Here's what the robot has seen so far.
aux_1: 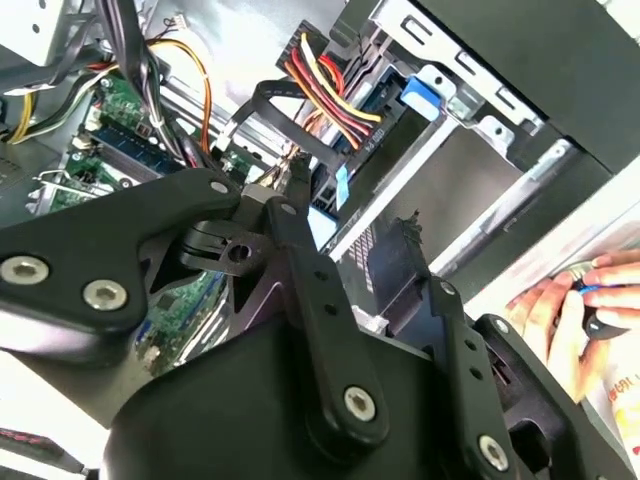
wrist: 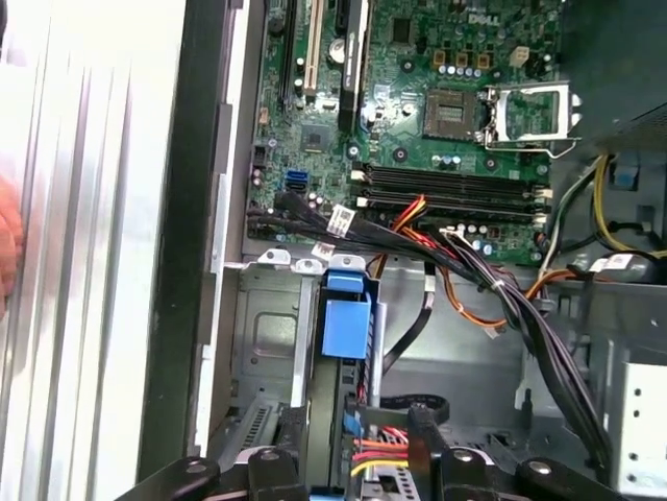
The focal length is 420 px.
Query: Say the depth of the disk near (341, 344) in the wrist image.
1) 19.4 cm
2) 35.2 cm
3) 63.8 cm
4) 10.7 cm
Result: 1) 19.4 cm
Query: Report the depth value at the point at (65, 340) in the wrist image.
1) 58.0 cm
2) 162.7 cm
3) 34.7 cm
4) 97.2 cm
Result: 3) 34.7 cm
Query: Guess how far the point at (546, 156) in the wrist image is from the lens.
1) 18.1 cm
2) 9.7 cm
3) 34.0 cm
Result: 3) 34.0 cm
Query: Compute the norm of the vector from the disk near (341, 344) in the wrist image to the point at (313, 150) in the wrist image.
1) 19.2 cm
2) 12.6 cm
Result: 1) 19.2 cm
